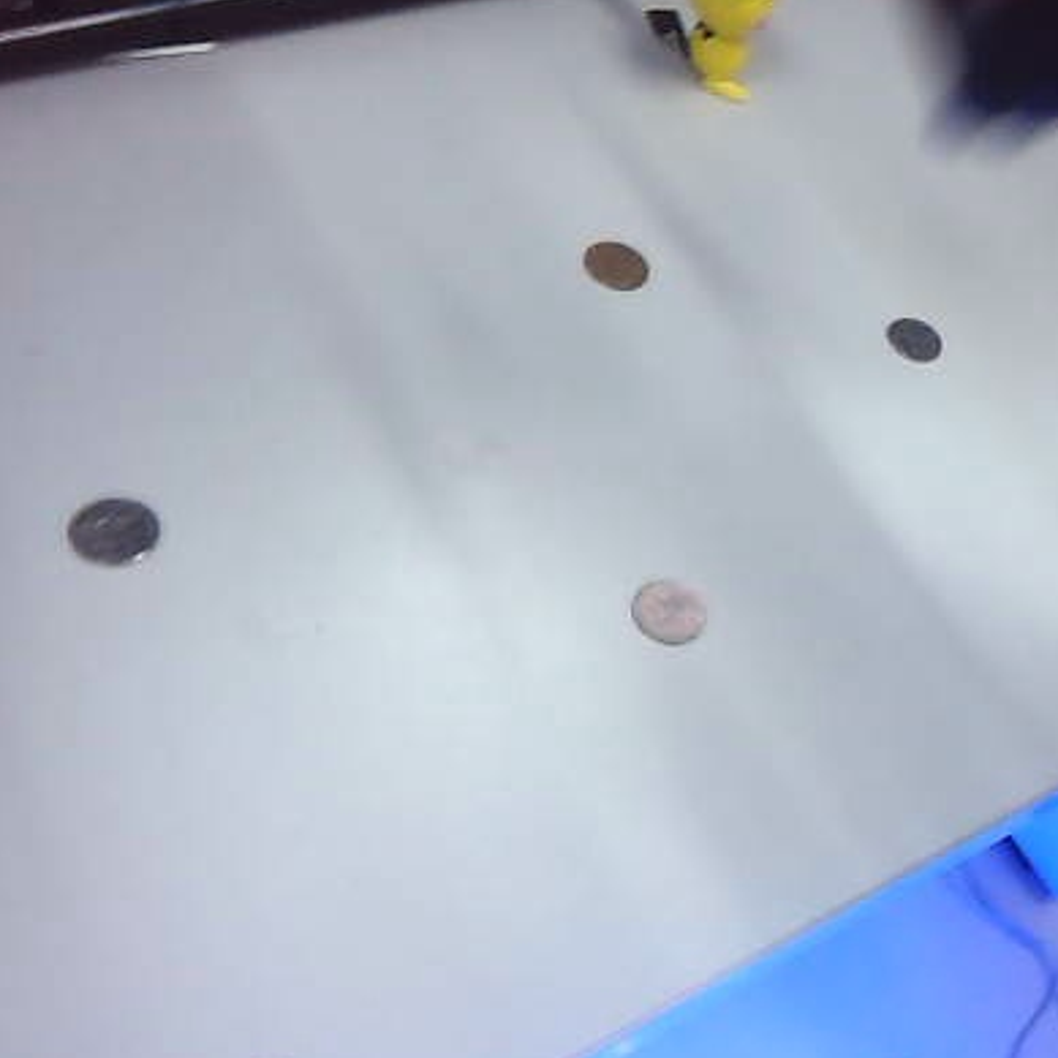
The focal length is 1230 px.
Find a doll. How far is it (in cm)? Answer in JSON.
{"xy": [727, 9], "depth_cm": 42.0}
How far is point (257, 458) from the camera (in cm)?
30.9
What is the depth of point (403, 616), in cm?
29.5
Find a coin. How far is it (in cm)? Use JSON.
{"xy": [610, 267], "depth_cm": 38.1}
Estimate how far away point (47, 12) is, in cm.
34.8
